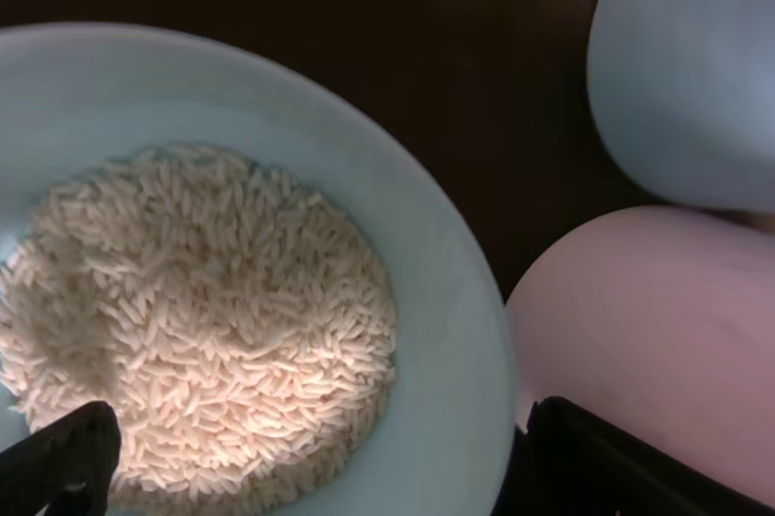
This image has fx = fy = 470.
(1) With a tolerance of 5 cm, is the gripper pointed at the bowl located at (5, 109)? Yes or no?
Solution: no
